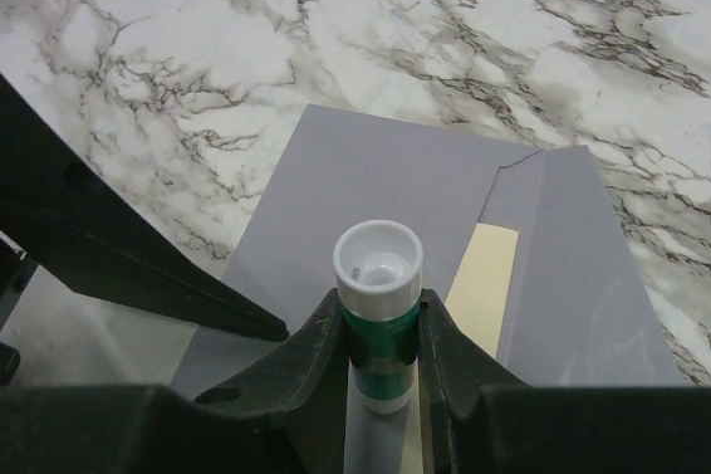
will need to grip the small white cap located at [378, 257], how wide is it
1.8 cm

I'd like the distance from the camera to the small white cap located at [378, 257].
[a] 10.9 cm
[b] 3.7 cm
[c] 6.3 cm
[a] 10.9 cm

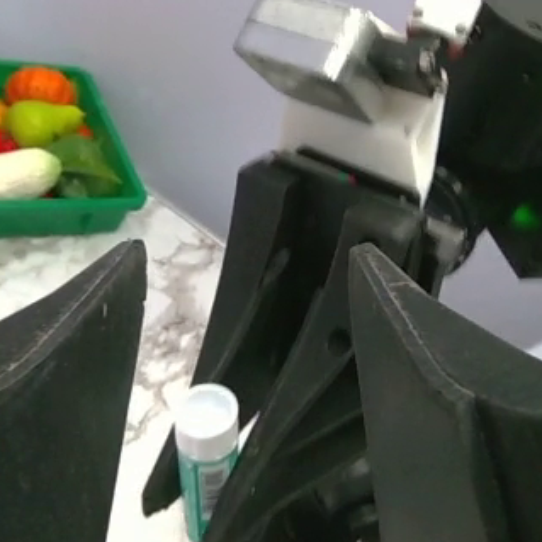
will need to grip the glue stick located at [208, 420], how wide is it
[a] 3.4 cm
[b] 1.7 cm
[b] 1.7 cm

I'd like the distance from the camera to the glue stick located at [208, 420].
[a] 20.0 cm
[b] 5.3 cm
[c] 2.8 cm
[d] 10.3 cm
[a] 20.0 cm

